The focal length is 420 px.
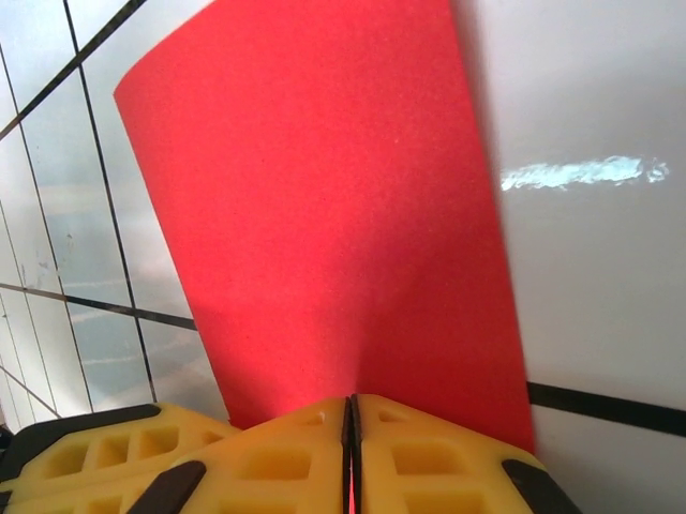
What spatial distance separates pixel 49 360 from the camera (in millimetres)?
304

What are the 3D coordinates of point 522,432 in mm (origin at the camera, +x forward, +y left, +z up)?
(71, -31, -29)

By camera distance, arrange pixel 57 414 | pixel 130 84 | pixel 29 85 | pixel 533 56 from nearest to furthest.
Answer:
1. pixel 533 56
2. pixel 130 84
3. pixel 29 85
4. pixel 57 414

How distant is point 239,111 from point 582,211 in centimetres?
7.6

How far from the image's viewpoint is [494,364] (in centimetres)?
7.2

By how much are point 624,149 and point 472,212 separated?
22mm

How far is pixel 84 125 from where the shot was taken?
0.168m

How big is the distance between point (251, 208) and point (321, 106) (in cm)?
3.3

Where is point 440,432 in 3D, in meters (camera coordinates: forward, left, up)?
(0.071, -0.016, -0.029)

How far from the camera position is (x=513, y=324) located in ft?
0.224

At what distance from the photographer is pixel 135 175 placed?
147 mm

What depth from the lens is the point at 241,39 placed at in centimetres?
9.4

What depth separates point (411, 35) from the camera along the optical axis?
0.224ft

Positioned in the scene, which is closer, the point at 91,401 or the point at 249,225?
the point at 249,225

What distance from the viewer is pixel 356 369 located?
0.308 feet

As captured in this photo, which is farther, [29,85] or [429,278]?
[29,85]

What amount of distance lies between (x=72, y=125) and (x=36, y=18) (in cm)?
4.7
